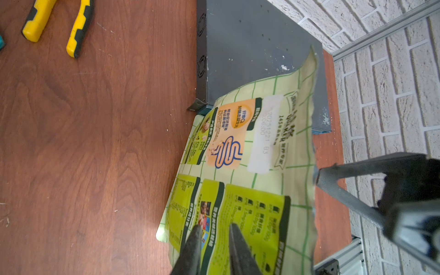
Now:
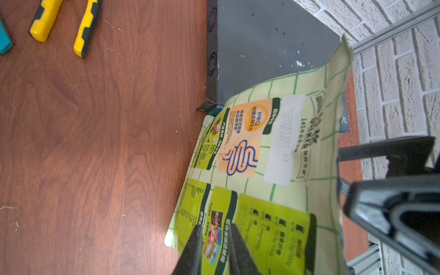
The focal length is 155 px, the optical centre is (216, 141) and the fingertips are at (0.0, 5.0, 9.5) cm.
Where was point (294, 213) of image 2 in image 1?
[271, 197]
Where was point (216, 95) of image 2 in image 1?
[206, 96]
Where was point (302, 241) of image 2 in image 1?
[277, 219]
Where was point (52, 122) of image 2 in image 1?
[44, 120]
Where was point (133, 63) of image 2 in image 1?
[125, 64]
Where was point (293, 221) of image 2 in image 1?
[270, 203]
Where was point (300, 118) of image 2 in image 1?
[278, 115]
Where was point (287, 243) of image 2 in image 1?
[266, 223]
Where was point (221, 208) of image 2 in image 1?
[209, 198]
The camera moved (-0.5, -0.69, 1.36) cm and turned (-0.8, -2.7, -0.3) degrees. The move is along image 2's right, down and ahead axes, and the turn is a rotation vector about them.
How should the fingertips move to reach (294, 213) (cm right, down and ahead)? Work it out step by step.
Same point in image 1: (271, 197)
Lens distortion: small
With the camera's turn undone = (271, 197) rotated by (0.8, 2.7, 0.3) degrees = (279, 196)
Disparity in y = 196 - 213 = -17 px
Pixels from centre = 196 - 141 = 55 px
Depth = (focal length · move down - pixels from centre · move ahead) / disparity = (155 · (-0.69) - 55 · 1.36) / (-17) = (-106.95 - 74.8) / (-17) = -181.75 / (-17) = 10.7 cm
Right of the camera ≈ 5.4 cm
Down from the camera ≈ 4.7 cm
Offset = (right, down, depth) - fingertips = (5.4, 4.7, 10.7) - (0.0, 5.0, 9.5) = (5.4, -0.3, 1.2) cm
Would the fingertips close on that exact spot? no
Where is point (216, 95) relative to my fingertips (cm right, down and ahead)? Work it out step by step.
Same point in image 1: (206, 96)
Lens distortion: small
With the camera's turn undone = (206, 96) rotated by (0.8, 2.7, 0.3) degrees = (214, 94)
Disparity in x = 214 - 216 = -2 px, too small to triangulate
Estimated depth ≈ 24.4 cm
Right of the camera ≈ 0.0 cm
Down from the camera ≈ -6.8 cm
Offset = (right, down, depth) - fingertips = (0.0, -6.8, 24.4) - (0.0, 5.0, 9.5) = (0.0, -11.8, 14.9) cm
Would the fingertips close on that exact spot? no
